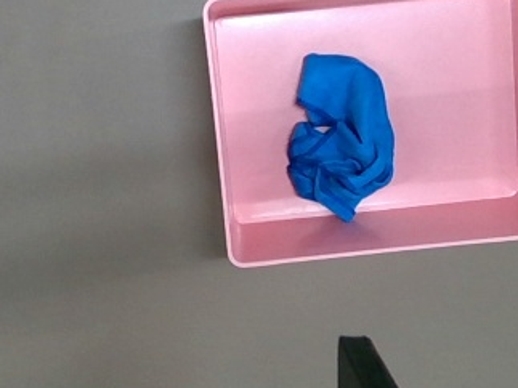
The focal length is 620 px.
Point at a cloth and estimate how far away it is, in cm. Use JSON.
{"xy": [340, 149], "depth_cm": 62.4}
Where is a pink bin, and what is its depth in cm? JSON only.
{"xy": [475, 50], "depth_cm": 62.6}
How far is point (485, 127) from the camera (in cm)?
63.7
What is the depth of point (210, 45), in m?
0.563
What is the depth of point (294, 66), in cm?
63.3
